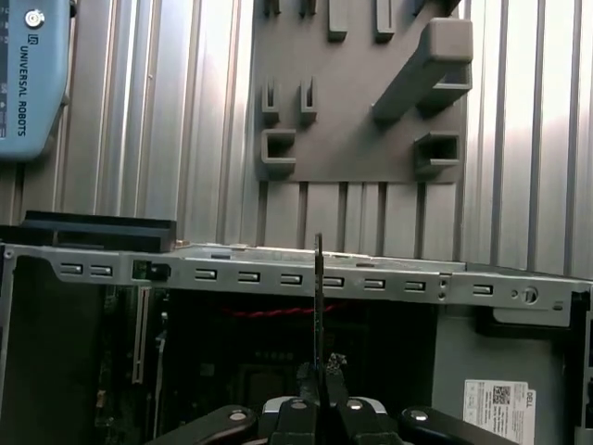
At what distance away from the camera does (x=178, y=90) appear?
360 mm

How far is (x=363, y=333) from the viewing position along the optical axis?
0.349 metres

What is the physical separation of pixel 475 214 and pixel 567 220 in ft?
0.318

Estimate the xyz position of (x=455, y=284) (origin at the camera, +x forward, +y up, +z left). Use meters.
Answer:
(0.197, -0.030, -0.086)

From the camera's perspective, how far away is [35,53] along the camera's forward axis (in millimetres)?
317

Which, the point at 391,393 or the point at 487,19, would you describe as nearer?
the point at 391,393

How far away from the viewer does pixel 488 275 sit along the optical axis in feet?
0.649

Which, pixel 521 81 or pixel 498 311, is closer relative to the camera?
pixel 498 311

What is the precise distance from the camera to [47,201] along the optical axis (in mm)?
350

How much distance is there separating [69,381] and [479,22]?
51.1cm

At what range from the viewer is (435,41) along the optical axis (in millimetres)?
224

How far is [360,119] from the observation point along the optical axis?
36.0cm

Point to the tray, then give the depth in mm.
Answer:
[361,112], 360 mm

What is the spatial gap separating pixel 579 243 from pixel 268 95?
13.66 inches

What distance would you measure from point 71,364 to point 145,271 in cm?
18.0

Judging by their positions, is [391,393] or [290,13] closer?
[391,393]

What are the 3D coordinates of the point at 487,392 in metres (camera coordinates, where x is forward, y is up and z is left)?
(0.210, -0.095, -0.111)

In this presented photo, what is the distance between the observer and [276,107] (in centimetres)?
33.6
